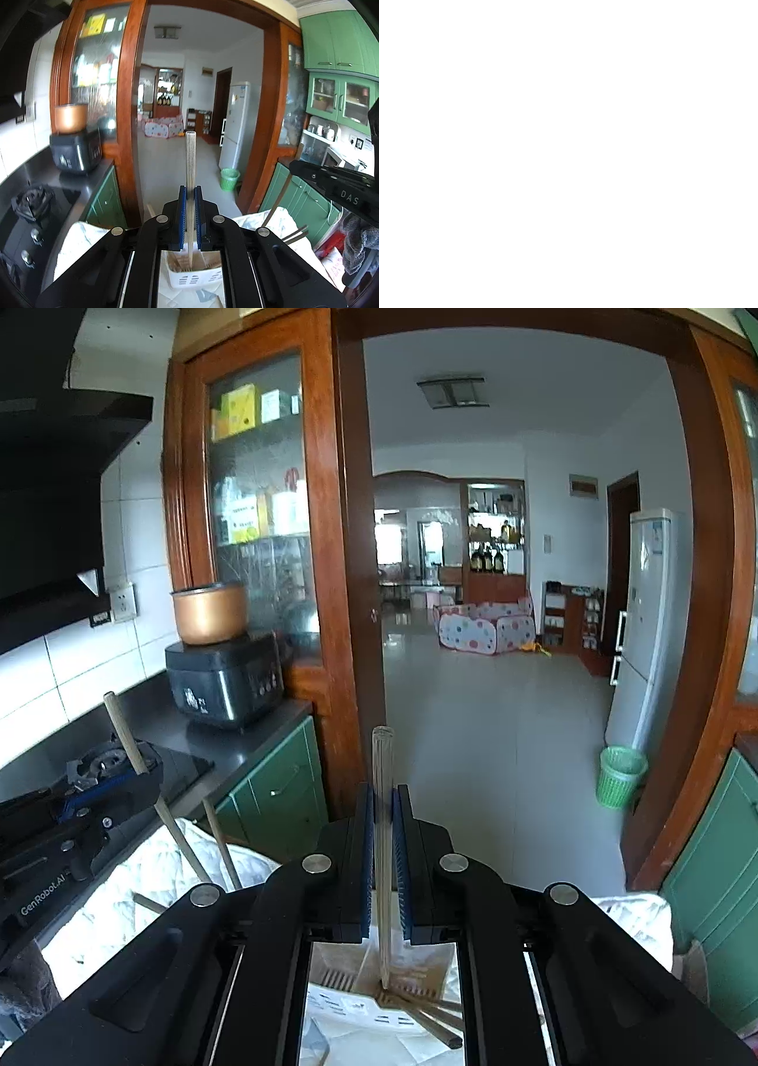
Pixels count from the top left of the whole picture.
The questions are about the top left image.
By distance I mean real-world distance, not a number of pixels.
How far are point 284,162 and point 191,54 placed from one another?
4.014 meters

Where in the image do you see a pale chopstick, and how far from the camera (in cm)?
(190, 161), 10.8 cm

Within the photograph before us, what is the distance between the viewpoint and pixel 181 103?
420.5 centimetres

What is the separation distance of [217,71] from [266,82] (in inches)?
124.84

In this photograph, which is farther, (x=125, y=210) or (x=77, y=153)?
(x=125, y=210)

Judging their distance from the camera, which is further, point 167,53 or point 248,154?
point 167,53

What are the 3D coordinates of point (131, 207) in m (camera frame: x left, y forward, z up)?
(0.483, 1.067, -0.442)

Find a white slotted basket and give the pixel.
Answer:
[189, 280]

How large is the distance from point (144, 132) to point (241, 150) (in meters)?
2.753

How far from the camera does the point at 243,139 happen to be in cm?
186.4

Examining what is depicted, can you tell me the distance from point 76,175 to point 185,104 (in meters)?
3.924

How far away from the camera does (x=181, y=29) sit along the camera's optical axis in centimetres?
218.8

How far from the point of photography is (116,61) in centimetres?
70.1

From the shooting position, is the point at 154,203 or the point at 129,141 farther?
the point at 154,203

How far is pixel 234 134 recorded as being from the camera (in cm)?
196.4

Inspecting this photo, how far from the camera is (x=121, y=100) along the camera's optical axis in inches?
30.32

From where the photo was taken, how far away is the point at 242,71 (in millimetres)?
2533

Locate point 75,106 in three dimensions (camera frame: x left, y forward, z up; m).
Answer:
(0.567, 0.519, 0.228)

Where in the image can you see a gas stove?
[31, 204]

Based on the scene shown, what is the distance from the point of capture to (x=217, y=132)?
4107 mm
